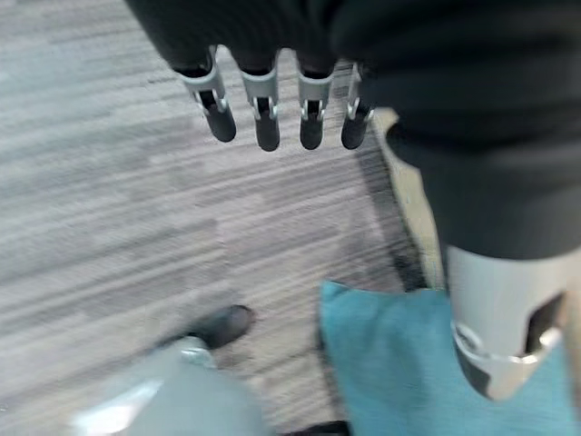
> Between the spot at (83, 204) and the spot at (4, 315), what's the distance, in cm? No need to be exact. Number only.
22
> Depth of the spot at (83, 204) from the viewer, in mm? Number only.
539
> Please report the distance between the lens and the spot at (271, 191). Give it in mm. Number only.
612
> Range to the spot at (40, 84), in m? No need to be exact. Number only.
0.57
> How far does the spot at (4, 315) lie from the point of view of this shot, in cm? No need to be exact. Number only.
48
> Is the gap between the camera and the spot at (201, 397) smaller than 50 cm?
Yes
